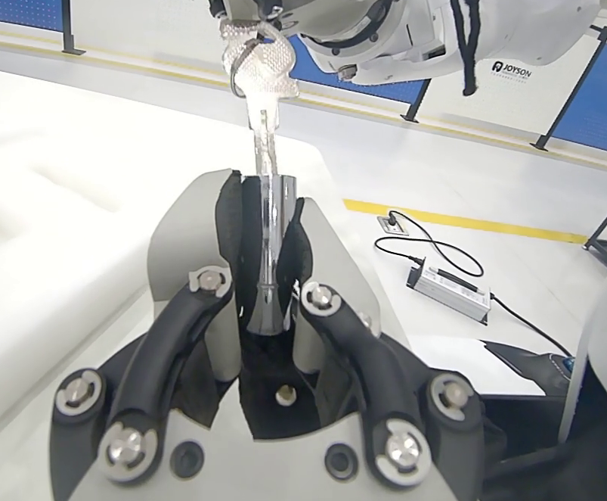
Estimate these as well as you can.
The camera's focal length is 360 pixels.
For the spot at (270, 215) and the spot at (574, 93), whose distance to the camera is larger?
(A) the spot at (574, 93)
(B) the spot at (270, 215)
A
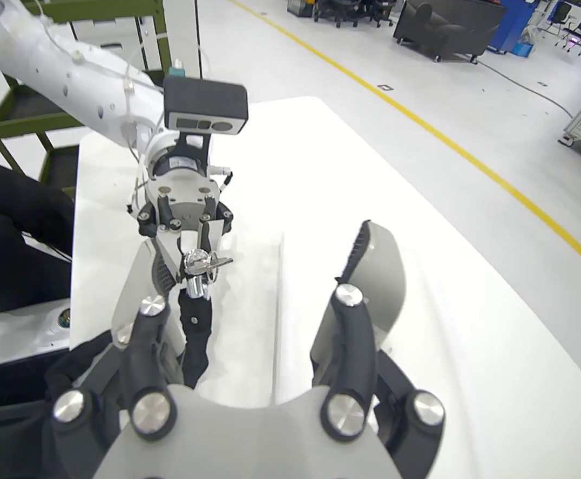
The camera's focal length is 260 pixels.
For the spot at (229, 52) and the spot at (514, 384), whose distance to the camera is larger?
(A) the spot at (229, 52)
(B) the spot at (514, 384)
A
